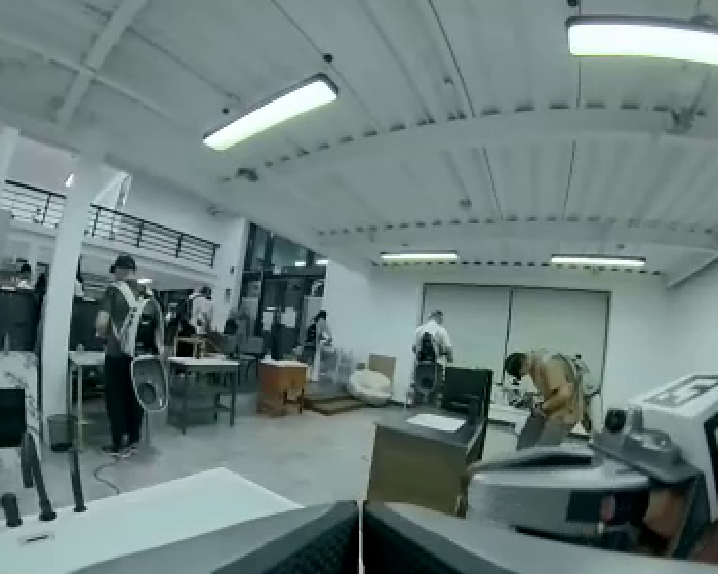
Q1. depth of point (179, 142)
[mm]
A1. I'd estimate 2832 millimeters.

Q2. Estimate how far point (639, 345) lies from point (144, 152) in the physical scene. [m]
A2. It comes to 6.961 meters.

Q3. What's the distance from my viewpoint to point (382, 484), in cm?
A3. 140.7 centimeters, roughly.

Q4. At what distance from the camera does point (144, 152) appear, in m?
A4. Around 2.747 meters.

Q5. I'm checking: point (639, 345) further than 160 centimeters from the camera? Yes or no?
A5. yes

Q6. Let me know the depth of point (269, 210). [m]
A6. Around 4.151 meters.

